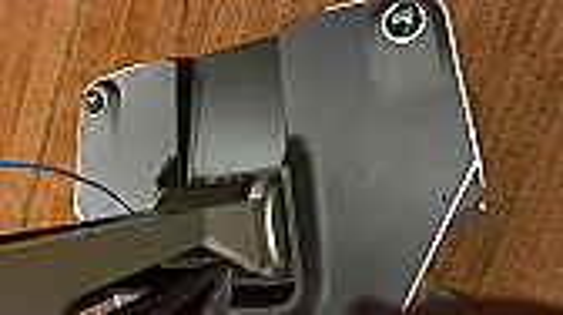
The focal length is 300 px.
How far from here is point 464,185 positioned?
34.7 centimetres

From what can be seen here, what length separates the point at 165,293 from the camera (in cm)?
11.4

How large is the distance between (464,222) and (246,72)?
391mm

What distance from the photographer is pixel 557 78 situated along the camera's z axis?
1.808 feet

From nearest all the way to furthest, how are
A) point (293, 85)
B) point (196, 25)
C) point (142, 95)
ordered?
1. point (293, 85)
2. point (142, 95)
3. point (196, 25)

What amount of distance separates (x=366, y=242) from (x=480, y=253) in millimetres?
364

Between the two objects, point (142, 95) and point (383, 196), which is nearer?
point (383, 196)

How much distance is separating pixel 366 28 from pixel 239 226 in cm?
30.8

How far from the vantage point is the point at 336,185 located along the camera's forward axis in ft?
1.272

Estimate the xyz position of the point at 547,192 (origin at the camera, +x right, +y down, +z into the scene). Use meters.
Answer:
(0.492, 0.065, 0.555)

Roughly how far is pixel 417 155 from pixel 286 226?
0.181m

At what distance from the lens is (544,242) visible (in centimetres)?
55.4

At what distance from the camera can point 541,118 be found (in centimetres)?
55.9

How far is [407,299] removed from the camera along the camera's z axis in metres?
0.346

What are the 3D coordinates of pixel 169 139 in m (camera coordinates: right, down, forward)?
(-0.184, -0.031, 0.500)

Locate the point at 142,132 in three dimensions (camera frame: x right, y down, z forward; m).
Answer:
(-0.238, -0.044, 0.522)

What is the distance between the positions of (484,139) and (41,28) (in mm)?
1319

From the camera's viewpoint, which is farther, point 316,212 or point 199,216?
point 316,212

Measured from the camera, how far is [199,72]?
1.802ft

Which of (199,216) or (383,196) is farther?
(383,196)

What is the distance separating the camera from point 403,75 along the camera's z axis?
1.271 ft

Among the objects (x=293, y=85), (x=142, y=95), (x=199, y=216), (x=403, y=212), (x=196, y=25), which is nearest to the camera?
(x=199, y=216)

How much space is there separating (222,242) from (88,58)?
92.7 cm
